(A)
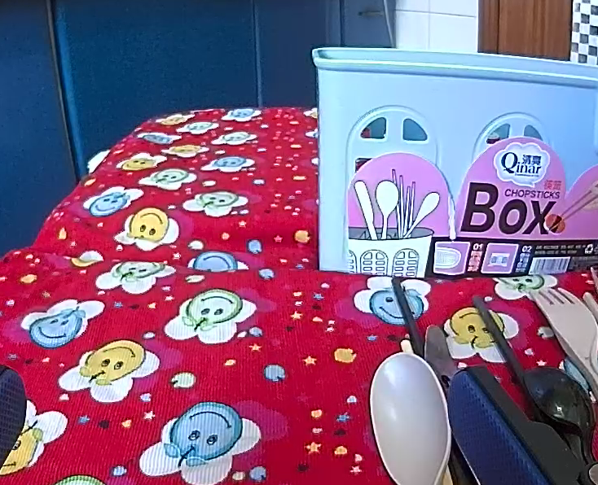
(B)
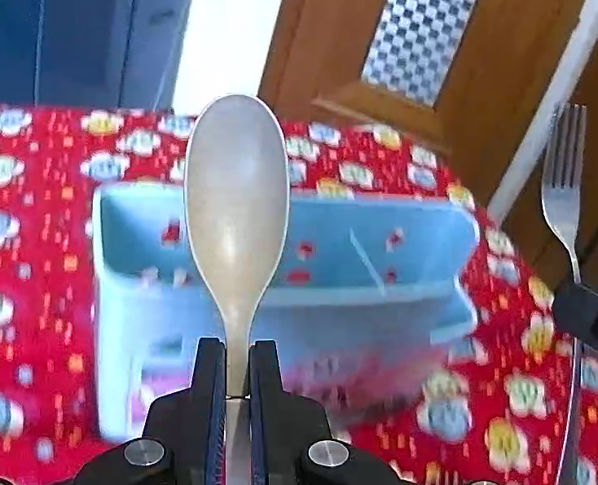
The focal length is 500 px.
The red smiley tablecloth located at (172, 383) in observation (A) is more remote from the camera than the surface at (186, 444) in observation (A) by 2.6 cm.
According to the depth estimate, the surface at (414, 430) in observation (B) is 27.4 cm from the camera.
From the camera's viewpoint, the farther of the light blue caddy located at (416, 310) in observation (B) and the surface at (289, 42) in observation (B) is the surface at (289, 42) in observation (B).
